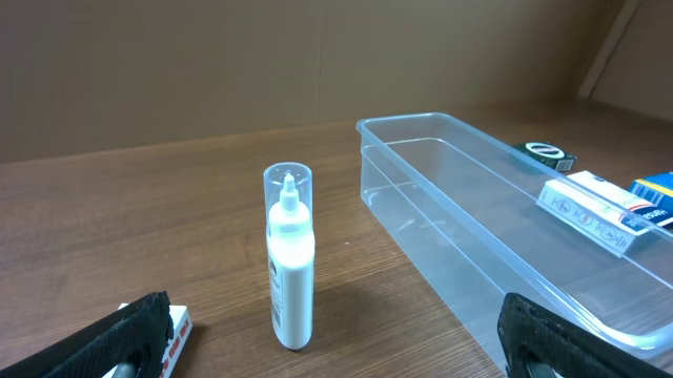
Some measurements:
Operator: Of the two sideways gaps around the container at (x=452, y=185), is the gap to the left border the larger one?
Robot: yes
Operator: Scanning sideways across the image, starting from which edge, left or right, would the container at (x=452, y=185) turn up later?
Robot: left
